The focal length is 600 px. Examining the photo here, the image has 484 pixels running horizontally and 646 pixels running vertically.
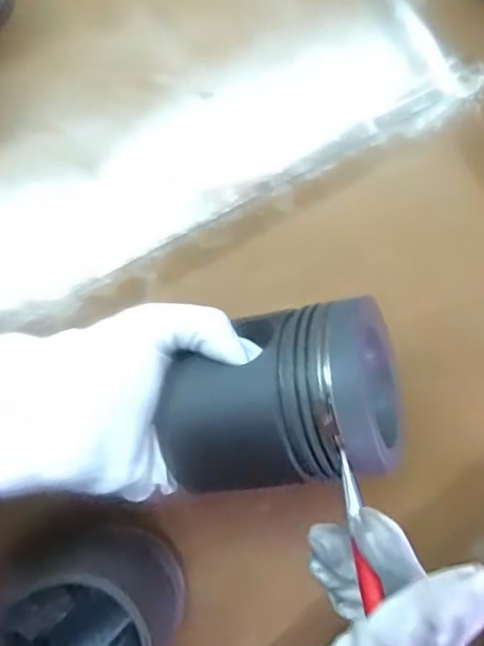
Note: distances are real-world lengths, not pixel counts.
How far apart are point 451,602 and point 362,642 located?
1.32 inches

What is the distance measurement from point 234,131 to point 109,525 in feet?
1.012

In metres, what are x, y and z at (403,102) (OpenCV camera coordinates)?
(0.133, -0.183, 0.467)

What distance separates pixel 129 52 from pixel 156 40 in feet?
0.081

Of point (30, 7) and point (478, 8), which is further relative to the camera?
point (30, 7)

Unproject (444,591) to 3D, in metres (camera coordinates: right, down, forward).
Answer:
(0.071, 0.091, 0.217)

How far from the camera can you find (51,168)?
0.500 m

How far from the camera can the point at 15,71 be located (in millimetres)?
504

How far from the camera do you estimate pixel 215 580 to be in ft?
1.479

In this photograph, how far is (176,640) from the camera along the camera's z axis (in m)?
0.443

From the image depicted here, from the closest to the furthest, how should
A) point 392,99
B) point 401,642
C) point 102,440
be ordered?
point 401,642 → point 102,440 → point 392,99

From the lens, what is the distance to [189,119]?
0.489m

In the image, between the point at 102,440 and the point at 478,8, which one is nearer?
the point at 102,440

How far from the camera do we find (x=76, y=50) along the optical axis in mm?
504

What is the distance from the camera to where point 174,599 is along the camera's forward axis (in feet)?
1.480

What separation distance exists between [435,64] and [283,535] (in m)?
0.388

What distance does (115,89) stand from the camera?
19.54 inches

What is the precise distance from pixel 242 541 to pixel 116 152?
0.313 meters

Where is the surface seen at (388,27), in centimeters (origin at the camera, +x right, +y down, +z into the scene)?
(12.4, -25.1, 47.1)

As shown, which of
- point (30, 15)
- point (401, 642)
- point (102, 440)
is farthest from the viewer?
point (30, 15)

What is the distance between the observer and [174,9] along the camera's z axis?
502 mm

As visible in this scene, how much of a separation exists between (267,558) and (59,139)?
14.10 inches

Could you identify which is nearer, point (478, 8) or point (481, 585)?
point (481, 585)
